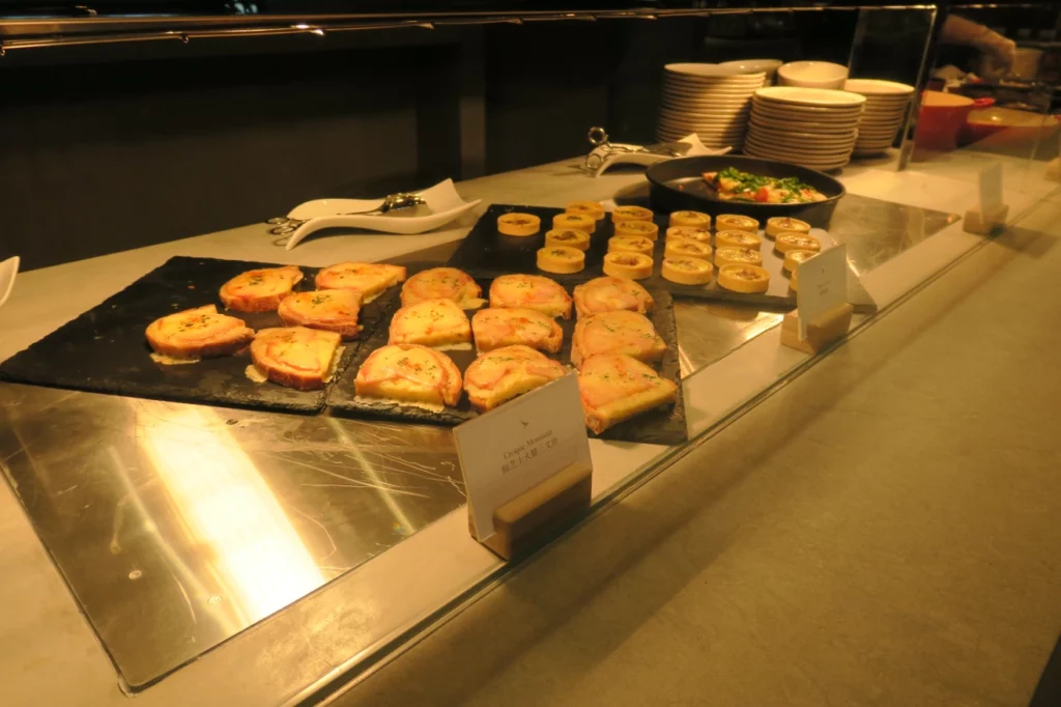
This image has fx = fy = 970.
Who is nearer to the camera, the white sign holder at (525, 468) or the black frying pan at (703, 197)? white sign holder
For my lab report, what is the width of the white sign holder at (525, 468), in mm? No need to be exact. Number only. 111
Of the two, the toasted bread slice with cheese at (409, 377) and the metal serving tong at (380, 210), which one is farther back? metal serving tong
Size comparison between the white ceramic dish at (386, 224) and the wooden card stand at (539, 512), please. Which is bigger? white ceramic dish
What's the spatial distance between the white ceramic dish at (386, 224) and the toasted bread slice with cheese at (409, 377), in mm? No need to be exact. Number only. 463
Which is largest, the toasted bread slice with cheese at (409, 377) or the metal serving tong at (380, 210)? metal serving tong
